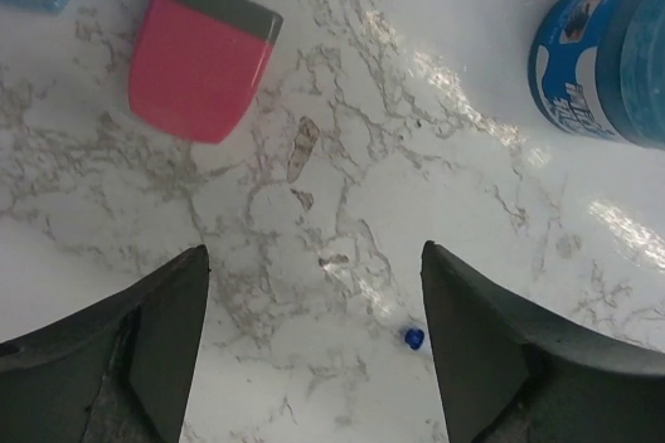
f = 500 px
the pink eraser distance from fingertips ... 3 in
